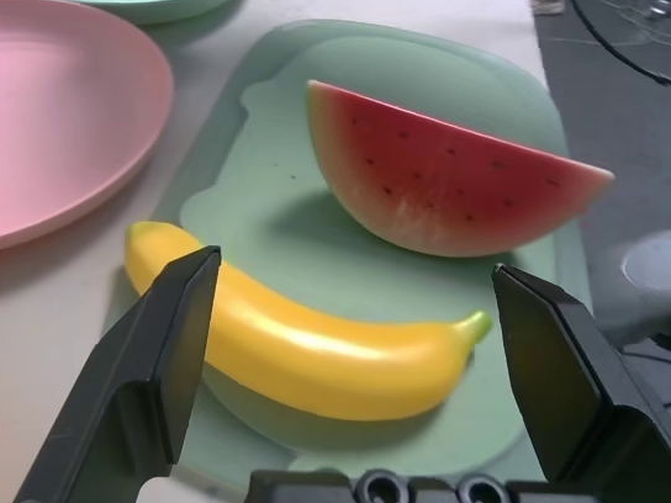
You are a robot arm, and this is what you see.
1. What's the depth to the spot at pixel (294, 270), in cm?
22.7
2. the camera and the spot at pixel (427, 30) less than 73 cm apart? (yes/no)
Yes.
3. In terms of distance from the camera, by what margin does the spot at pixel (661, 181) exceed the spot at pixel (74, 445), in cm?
132.8
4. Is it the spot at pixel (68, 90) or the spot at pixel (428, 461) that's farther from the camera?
spot at pixel (68, 90)
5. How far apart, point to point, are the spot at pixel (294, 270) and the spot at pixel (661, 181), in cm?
151.0
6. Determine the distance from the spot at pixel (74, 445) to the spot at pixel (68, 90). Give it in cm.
27.3
